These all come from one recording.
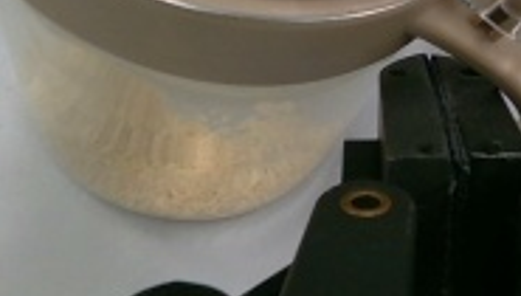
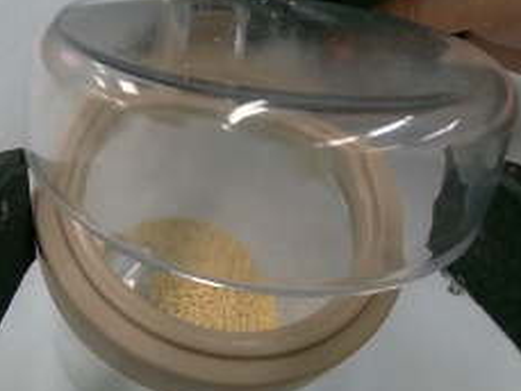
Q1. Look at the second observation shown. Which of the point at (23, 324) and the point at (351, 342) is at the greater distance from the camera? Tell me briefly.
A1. the point at (23, 324)

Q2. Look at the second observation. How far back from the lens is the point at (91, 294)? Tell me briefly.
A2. Somewhere near 3.1 inches.

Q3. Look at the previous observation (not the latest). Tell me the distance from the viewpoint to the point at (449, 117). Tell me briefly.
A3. 3.6 inches from the camera.

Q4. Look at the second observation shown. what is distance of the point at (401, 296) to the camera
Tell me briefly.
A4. The point at (401, 296) sits about 8.5 inches away.

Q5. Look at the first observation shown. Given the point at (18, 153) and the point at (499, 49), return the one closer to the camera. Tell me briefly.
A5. The point at (499, 49), by the look of it.

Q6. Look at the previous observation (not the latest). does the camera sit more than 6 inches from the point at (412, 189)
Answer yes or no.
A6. no

